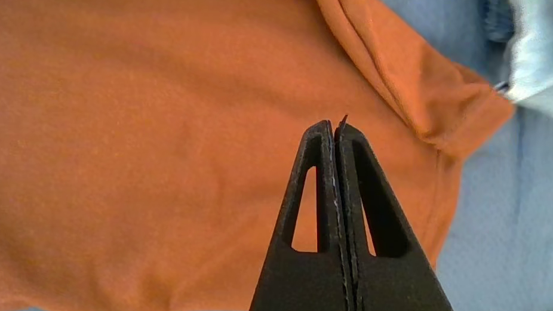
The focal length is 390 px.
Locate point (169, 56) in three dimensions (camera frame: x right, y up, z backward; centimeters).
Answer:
(-5.8, 5.3, -21.2)

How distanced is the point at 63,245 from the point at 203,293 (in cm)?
8.4

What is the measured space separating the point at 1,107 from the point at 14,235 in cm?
6.0

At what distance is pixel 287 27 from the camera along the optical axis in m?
0.239

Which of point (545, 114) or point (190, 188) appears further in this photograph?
point (545, 114)

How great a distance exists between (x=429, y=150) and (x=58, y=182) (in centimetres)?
23.3

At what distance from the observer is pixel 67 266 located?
0.667ft

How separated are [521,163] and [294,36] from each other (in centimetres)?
24.2

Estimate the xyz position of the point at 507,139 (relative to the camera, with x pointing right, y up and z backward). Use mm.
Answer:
(201, 13, -326)

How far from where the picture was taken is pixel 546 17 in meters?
0.269

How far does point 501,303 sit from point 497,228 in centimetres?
8.0

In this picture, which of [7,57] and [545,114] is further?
[545,114]

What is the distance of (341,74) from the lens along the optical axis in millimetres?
257

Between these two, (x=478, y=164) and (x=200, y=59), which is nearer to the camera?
(x=200, y=59)

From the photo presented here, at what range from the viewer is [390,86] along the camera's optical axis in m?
0.246

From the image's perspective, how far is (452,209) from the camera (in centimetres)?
29.4

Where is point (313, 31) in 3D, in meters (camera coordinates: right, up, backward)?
(0.024, 0.078, -0.244)

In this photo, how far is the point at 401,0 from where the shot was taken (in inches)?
11.07

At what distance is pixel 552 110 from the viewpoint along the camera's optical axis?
0.309m

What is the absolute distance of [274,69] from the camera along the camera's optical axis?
0.243 meters

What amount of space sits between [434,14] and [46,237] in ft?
0.964
